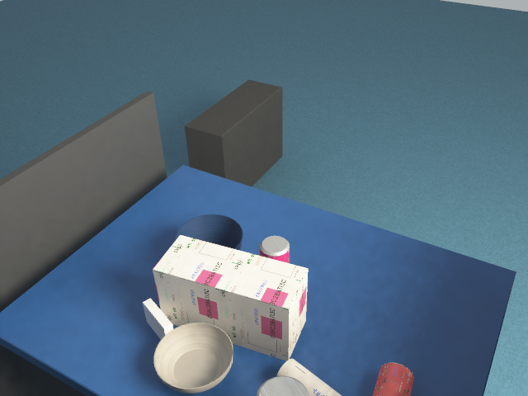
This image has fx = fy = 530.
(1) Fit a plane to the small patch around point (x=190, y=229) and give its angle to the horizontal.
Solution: 78 degrees.
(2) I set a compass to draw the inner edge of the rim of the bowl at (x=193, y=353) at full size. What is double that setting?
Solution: 12.7 centimeters.
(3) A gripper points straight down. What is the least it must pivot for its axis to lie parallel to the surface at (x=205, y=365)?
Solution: 90 degrees.
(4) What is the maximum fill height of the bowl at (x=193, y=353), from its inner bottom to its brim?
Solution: 3.9 centimeters.
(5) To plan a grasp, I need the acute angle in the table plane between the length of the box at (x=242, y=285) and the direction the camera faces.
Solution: 67 degrees.
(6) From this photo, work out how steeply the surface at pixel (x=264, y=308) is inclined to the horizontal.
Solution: 90 degrees.
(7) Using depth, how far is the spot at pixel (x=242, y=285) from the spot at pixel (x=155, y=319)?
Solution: 17.5 centimeters.
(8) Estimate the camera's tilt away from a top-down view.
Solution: 53 degrees.
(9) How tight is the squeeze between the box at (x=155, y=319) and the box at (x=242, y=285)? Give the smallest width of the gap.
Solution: 0.7 centimeters.
